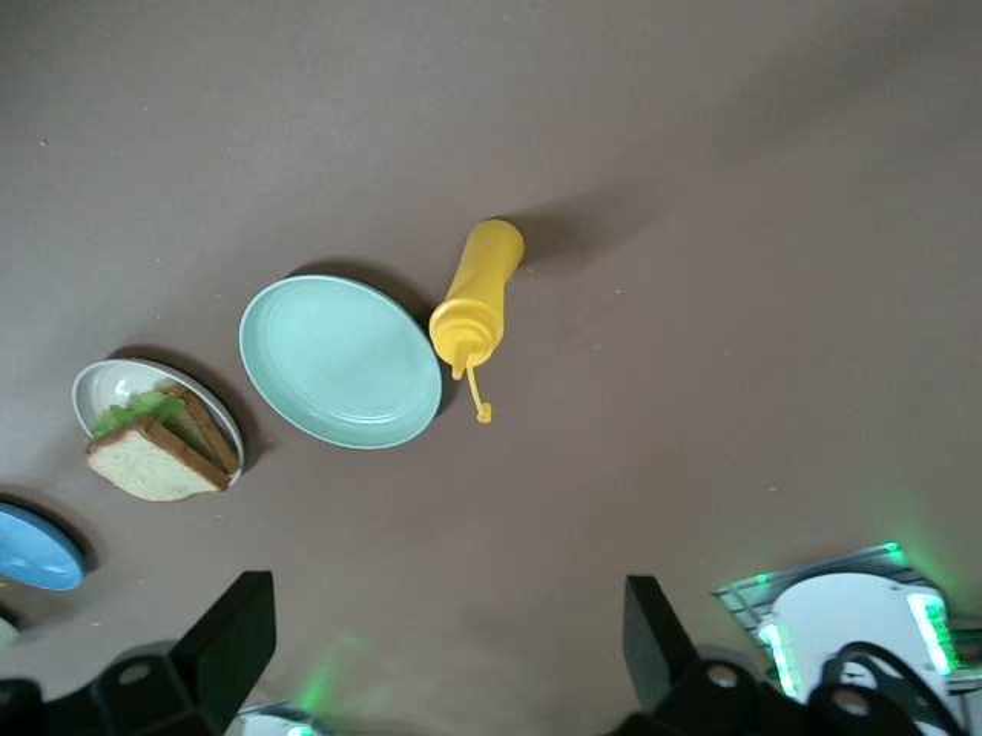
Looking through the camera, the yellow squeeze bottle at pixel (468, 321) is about 14.0 inches away.
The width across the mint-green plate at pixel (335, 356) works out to 7.8 inches.
